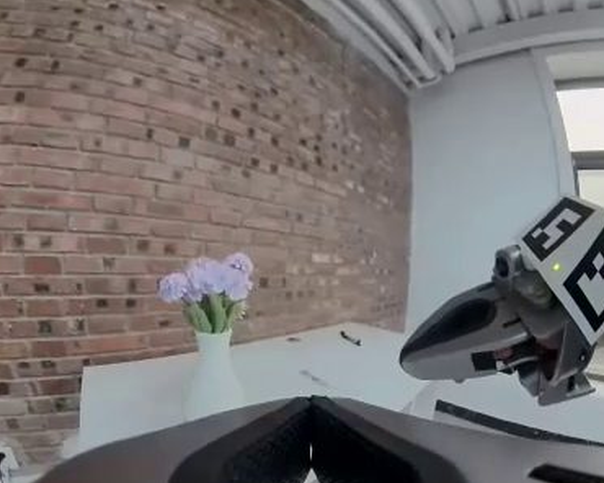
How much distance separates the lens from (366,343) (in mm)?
977

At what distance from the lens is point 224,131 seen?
89.5cm

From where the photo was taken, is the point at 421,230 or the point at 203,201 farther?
the point at 421,230

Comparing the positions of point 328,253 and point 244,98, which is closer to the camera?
point 244,98

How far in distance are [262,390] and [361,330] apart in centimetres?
74.7

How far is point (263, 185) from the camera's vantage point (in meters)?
1.005

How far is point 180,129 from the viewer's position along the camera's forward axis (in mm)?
787

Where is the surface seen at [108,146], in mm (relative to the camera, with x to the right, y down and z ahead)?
(-588, -305, 637)

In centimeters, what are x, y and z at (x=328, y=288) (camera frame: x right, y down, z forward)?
(13.8, 23.8, 124.3)

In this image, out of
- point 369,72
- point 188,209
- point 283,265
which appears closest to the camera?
point 188,209

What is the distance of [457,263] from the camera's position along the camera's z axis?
160.0 centimetres

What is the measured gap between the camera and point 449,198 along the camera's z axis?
1683 mm

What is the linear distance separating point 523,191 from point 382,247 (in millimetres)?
1049

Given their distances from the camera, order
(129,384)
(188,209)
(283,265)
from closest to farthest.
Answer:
(129,384) → (188,209) → (283,265)

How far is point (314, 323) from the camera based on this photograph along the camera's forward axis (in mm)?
1168

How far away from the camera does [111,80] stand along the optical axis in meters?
0.627

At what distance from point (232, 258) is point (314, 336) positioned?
2.497ft

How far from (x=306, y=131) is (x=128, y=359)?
1.187 metres

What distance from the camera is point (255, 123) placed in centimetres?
98.3

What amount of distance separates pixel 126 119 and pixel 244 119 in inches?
17.16

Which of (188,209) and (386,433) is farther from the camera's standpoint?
(188,209)

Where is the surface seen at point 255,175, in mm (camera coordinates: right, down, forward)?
(-186, -267, 980)

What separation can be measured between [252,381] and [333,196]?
0.964 m
